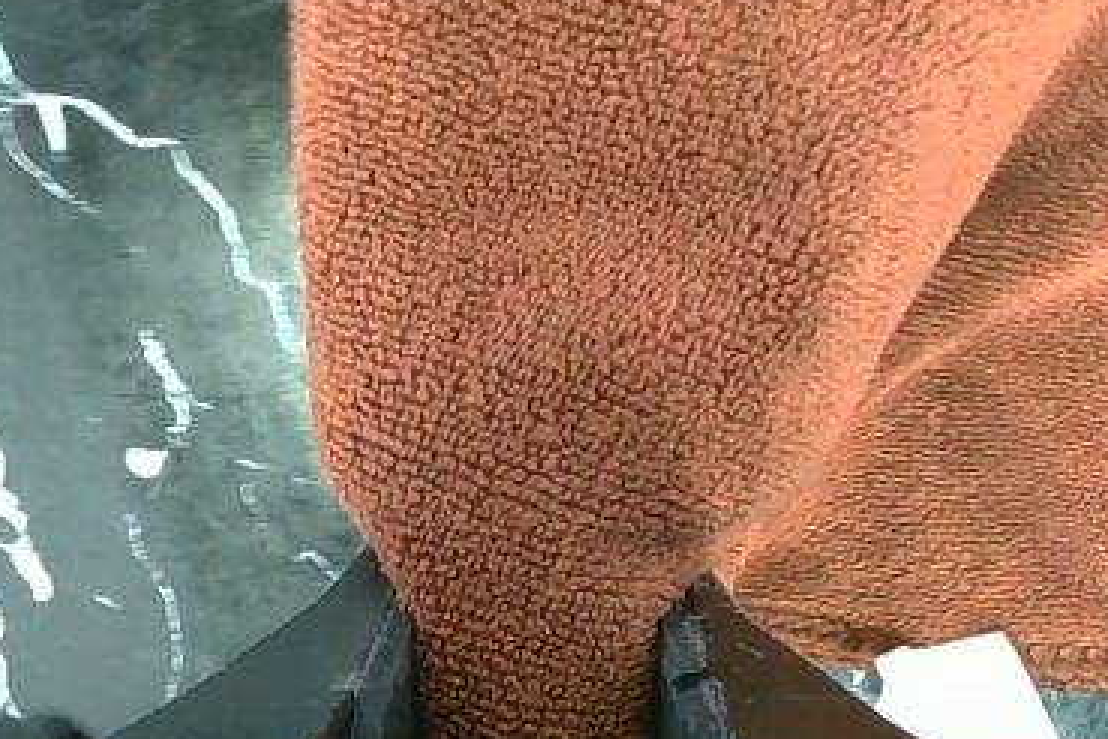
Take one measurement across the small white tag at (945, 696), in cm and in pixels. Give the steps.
True size ≈ 2.4 cm
Edges: (881, 696), (1040, 696)
Size in pixels = 1040 − 881 = 159 px
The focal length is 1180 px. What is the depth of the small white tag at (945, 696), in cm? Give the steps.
Depth = focal length × true size / size in pixels = 1180 × 2.4 / 159 = 17.8 cm
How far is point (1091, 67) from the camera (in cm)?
14.7
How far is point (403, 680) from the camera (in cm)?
9.1
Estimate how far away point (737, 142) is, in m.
0.10
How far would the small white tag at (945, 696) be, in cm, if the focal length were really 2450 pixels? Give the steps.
Depth = focal length × true size / size in pixels = 2450 × 2.4 / 159 = 37.0 cm
